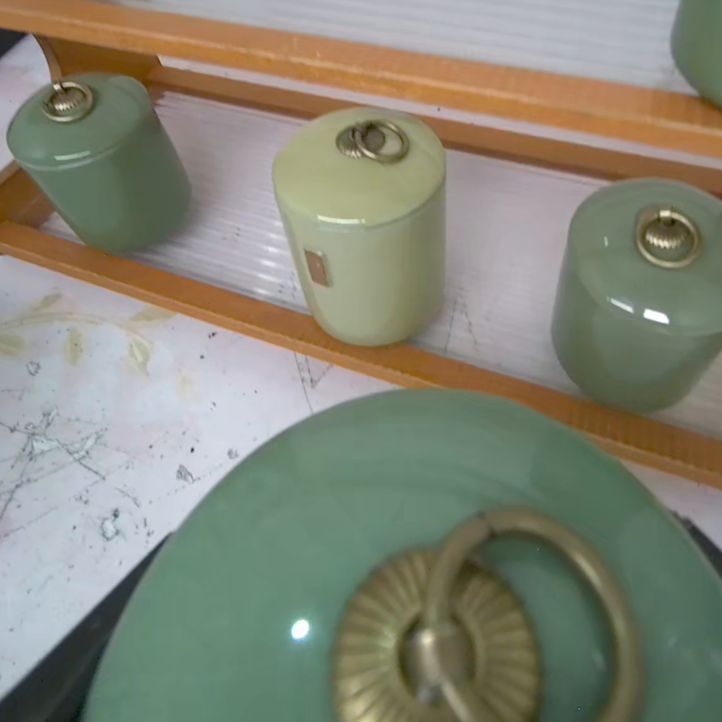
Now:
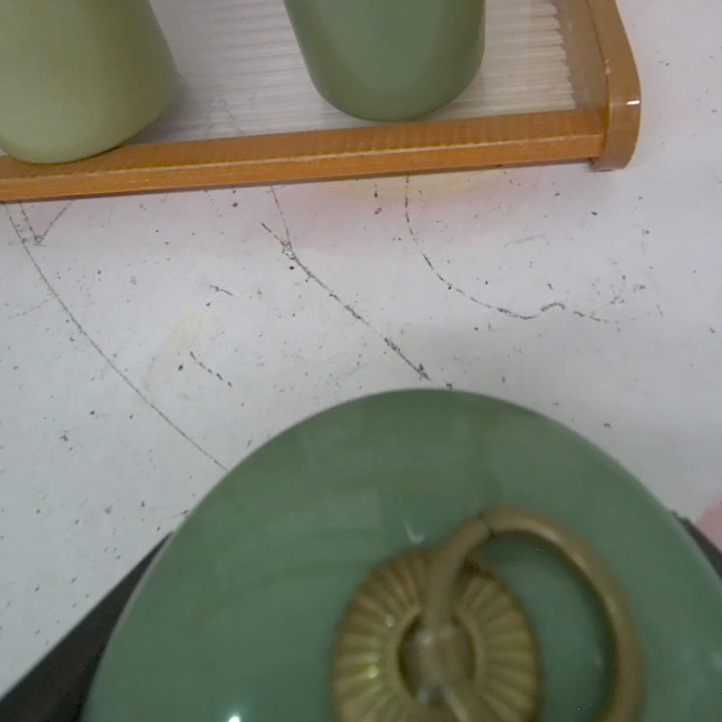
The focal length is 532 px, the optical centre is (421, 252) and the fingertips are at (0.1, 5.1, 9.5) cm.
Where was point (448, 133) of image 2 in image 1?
[660, 441]
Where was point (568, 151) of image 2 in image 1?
out of view
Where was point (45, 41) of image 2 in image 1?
[382, 288]
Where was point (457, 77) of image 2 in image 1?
[679, 395]
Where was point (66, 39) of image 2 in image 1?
[394, 287]
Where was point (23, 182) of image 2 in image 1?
[322, 349]
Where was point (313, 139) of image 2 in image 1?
[544, 396]
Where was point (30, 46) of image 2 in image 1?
[373, 290]
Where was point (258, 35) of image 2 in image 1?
[506, 247]
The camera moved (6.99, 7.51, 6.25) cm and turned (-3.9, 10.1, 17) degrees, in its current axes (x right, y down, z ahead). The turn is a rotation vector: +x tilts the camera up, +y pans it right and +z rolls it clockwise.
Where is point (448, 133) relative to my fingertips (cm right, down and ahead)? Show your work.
In image 1: (660, 441)
Lens distortion: small, but non-square pixels can throw off triangulation
Estimated depth ≈ 19.7 cm
Right of the camera ≈ 1.0 cm
Down from the camera ≈ -4.1 cm
Offset = (right, down, depth) - fingertips = (1.0, -4.1, 19.7) - (0.1, 5.1, 9.5) = (0.9, -9.2, 10.2) cm
Between the fingers? no
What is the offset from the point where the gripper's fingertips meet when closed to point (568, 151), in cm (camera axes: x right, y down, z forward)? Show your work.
In image 1: out of view, so can't triangulate
Estimated depth ≈ 19.3 cm
Right of the camera ≈ 5.3 cm
Down from the camera ≈ -3.4 cm
Offset = (right, down, depth) - fingertips = (5.3, -3.4, 19.3) - (0.1, 5.1, 9.5) = (5.2, -8.5, 9.8) cm
Between the fingers? no
